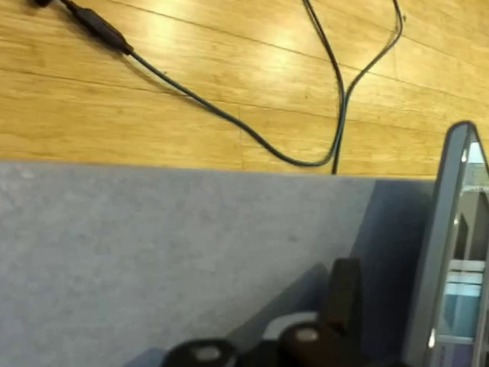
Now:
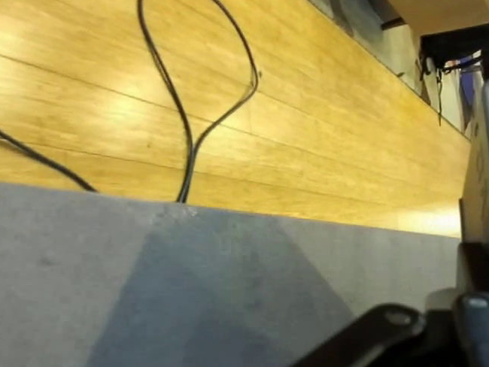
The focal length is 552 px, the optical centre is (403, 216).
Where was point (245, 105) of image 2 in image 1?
[391, 51]
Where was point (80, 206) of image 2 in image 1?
[313, 190]
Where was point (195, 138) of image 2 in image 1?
[346, 86]
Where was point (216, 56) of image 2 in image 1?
[362, 3]
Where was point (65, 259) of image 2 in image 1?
[305, 235]
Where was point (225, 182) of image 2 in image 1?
[374, 128]
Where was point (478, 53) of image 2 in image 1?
out of view
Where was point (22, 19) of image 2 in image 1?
out of view
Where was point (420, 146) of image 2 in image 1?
out of view
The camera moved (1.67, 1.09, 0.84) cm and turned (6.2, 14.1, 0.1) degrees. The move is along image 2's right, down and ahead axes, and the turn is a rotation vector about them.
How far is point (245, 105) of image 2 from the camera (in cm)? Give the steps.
Same point in image 1: (391, 51)
Lens distortion: small
Corrected for the turn = (391, 51) rotated by (-6.2, -14.1, -0.1) degrees = (253, 110)
Parallax in x = 253 - 245 = 8 px, too small to triangulate
Estimated depth ≈ 135.9 cm
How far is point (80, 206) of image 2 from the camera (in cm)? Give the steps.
Same point in image 1: (313, 190)
Lens distortion: small
Corrected for the turn = (313, 190) rotated by (-6.2, -14.1, -0.1) degrees = (164, 251)
Parallax in x = 164 - 80 = 84 px
Pixels from centre = 164 - 403 = -239 px
Depth = (focal length · move right - pixels from centre · move ahead) / parallax = (552 · 1.67 - (-239) · 0.84) / 84 = (921.84 - (-200.76)) / 84 = 1122.6 / 84 = 13.4 cm
